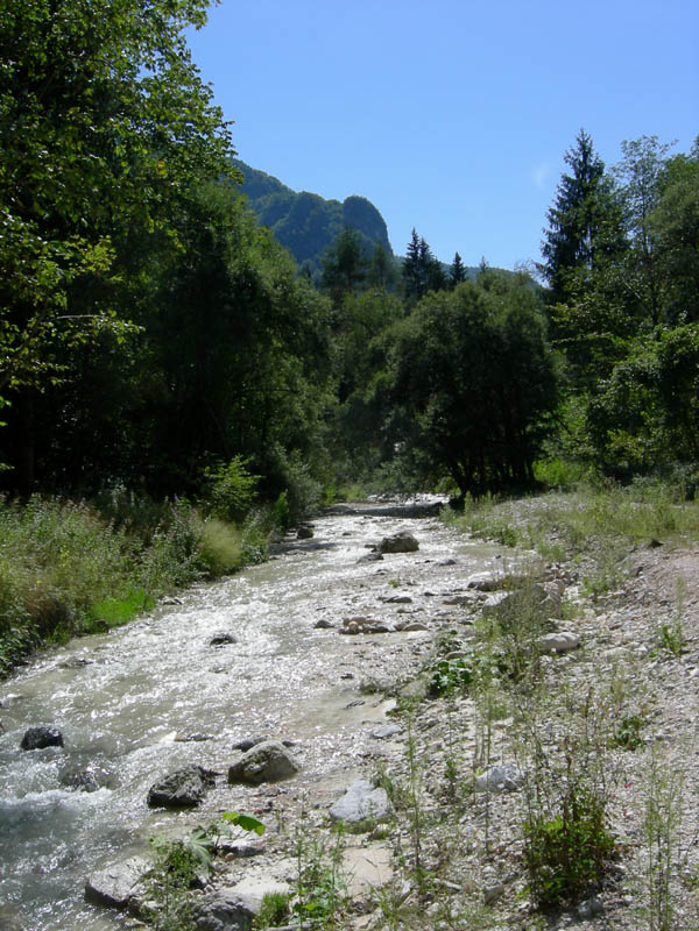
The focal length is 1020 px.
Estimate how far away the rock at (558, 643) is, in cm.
800.0
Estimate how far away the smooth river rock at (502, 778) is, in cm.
485.0
